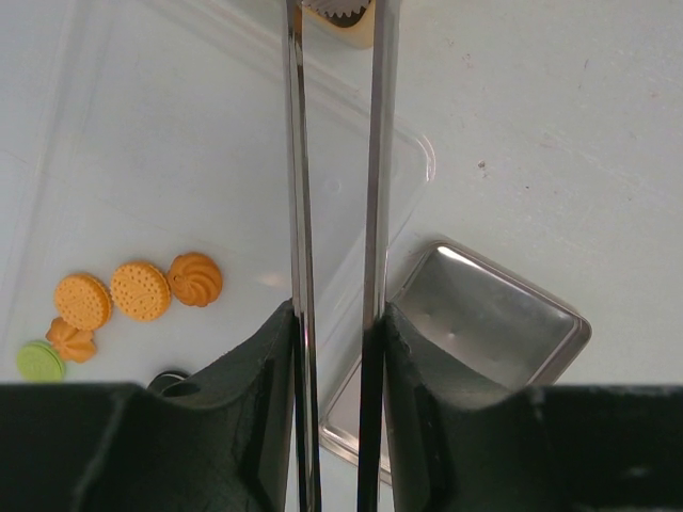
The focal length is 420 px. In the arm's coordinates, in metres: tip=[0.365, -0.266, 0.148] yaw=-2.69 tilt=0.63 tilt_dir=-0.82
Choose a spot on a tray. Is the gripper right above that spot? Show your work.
Tray: at (164, 157)
Where the gripper would land: (383, 230)
Gap right in the picture ~ -0.153 m
Gap up in the picture ~ 0.046 m
Picture right, in the arm's axes = (cos(yaw), sin(yaw)) = (cos(-2.69), sin(-2.69)) = (-0.900, -0.436)
Picture up, in the arm's axes = (-sin(yaw), cos(yaw)) = (0.436, -0.900)
Move = gap right * picture right + gap up * picture up = -0.153 * (-0.900, -0.436) + 0.046 * (0.436, -0.900) = (0.158, 0.025) m
Target = tip + move = (0.365, -0.266) + (0.158, 0.025) = (0.523, -0.241) m
Distance to move = sqrt(0.158**2 + 0.025**2) = 0.160 m
Lined up (within 0.02 m)? 0.160 >= 0.02, so no
